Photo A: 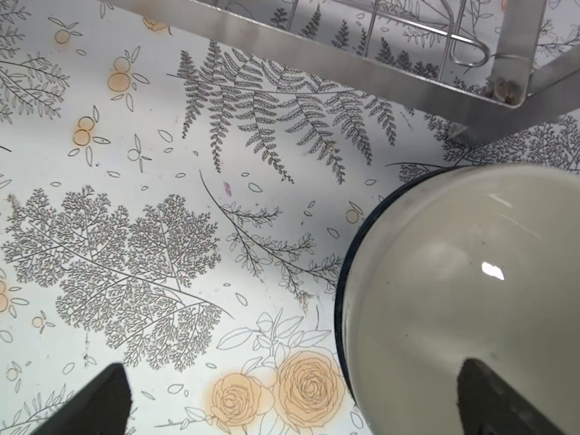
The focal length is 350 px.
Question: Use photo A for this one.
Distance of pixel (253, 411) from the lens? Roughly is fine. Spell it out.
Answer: twenty centimetres

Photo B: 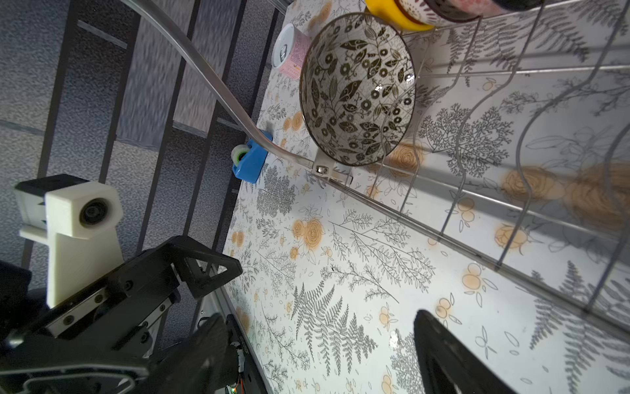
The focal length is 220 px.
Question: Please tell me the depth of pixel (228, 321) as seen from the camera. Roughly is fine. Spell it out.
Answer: fifty centimetres

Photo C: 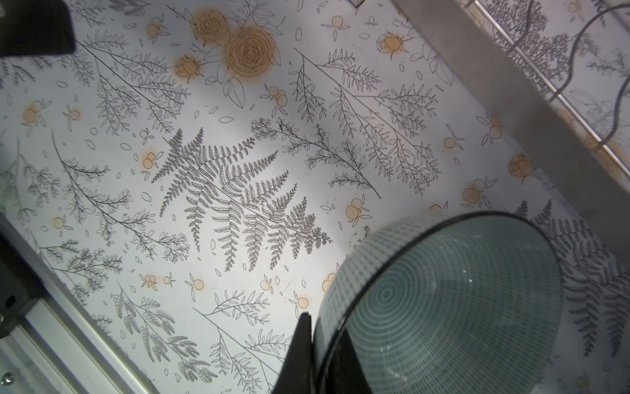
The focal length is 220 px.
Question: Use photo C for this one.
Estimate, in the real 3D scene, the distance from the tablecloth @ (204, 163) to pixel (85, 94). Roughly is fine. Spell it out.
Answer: twelve centimetres

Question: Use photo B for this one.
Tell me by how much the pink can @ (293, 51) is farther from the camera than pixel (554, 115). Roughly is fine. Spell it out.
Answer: twenty-two centimetres

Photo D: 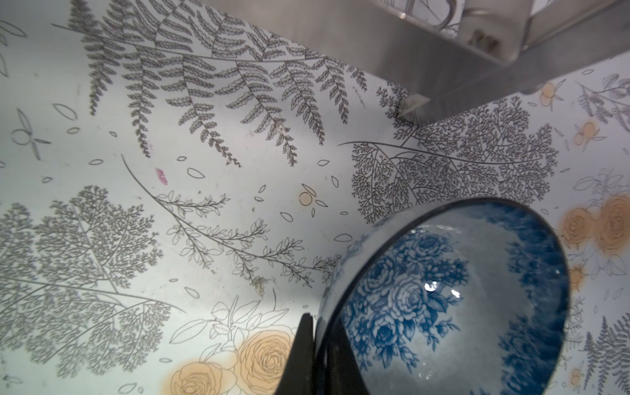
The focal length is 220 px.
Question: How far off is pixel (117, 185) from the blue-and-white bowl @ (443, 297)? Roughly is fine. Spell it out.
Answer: eighteen centimetres

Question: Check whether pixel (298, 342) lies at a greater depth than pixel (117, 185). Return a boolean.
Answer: false

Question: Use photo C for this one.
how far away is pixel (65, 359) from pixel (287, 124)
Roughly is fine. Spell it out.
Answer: twenty-six centimetres

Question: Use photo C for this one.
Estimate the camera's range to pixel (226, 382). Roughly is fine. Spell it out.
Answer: eighteen centimetres

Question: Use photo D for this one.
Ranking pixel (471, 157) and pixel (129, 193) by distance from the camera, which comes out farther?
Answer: pixel (471, 157)

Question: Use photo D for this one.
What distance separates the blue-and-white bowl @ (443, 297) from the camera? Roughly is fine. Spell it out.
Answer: thirteen centimetres

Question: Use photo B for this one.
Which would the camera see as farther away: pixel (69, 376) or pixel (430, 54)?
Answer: pixel (430, 54)

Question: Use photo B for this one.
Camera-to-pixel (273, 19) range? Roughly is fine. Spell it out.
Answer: sixty-two centimetres

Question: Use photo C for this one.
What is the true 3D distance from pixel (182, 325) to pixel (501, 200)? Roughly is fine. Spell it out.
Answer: twenty-eight centimetres

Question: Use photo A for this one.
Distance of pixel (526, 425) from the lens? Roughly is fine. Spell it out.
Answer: eight centimetres

